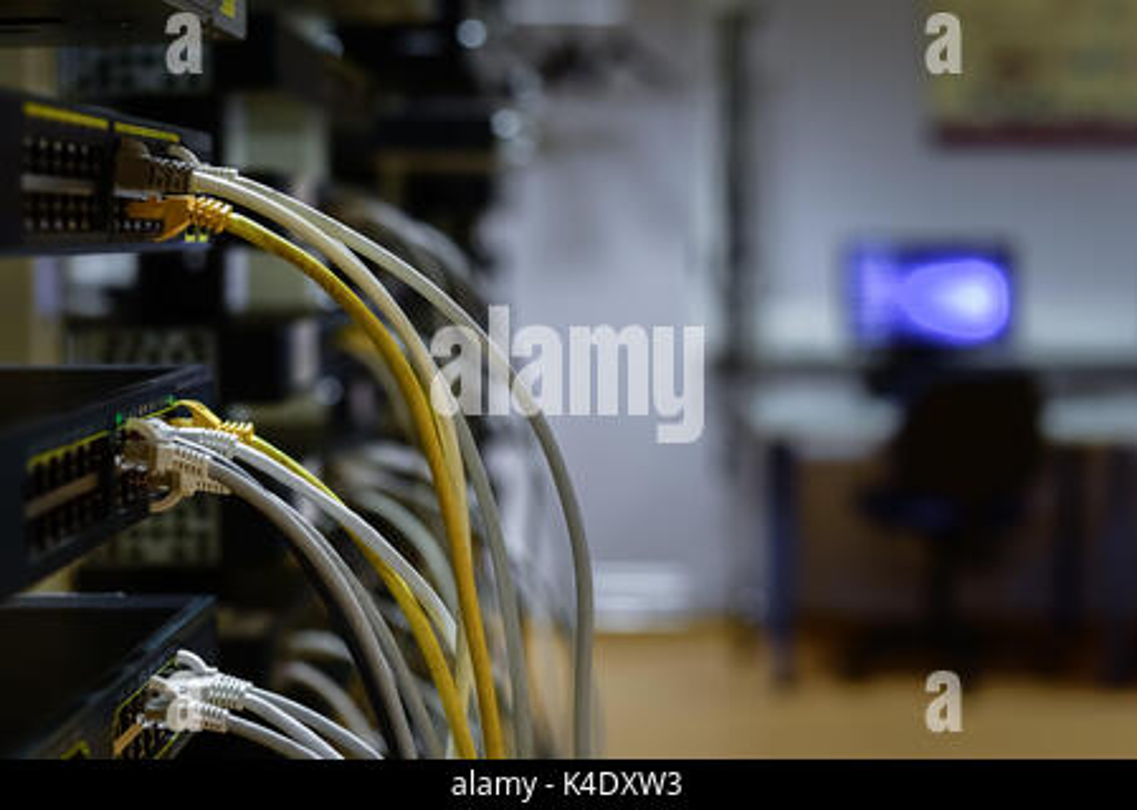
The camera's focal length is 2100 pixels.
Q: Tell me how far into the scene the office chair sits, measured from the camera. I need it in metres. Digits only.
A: 5.03
